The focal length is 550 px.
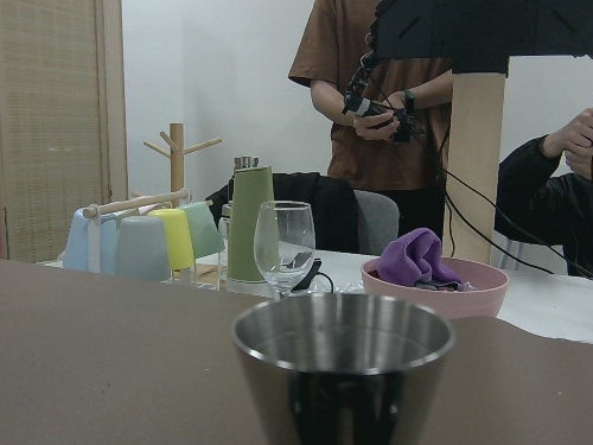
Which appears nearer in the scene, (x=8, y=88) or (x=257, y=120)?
(x=8, y=88)

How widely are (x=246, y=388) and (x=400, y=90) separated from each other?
1.257 metres

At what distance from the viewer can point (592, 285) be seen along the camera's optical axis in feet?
3.486

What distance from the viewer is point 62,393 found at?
0.381 meters

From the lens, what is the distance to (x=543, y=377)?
420 mm

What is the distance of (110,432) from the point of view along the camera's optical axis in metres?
0.335

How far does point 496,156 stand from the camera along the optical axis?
1063 mm

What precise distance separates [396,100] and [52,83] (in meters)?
1.061

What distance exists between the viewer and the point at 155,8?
2640mm

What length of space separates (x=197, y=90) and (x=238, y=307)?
2.242 meters

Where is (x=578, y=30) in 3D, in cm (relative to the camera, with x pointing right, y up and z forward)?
(49.5, 33.8, 97.2)

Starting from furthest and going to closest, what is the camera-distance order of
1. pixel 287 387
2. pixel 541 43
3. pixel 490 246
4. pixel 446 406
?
1. pixel 490 246
2. pixel 541 43
3. pixel 446 406
4. pixel 287 387

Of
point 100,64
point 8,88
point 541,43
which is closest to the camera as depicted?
point 541,43

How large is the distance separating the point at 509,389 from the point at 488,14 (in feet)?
2.704

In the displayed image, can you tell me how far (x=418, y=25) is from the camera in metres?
1.072

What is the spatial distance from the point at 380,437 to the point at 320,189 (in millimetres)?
1199

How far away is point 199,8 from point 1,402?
248.9cm

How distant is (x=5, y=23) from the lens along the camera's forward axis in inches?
61.14

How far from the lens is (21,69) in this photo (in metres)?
1.618

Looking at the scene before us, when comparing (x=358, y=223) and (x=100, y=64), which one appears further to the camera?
(x=100, y=64)

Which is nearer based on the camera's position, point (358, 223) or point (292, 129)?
point (358, 223)

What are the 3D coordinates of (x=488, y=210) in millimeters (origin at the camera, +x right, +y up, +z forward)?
(371, 23, 1070)

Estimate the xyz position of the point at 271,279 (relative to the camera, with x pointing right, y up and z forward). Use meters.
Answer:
(-0.031, -0.069, 0.668)
